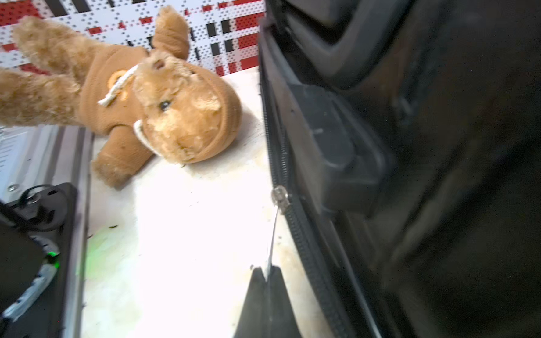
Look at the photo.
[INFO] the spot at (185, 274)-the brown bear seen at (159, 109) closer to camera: The spot at (185, 274).
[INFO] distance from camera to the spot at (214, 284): 17.2cm.
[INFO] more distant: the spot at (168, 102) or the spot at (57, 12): The spot at (57, 12).
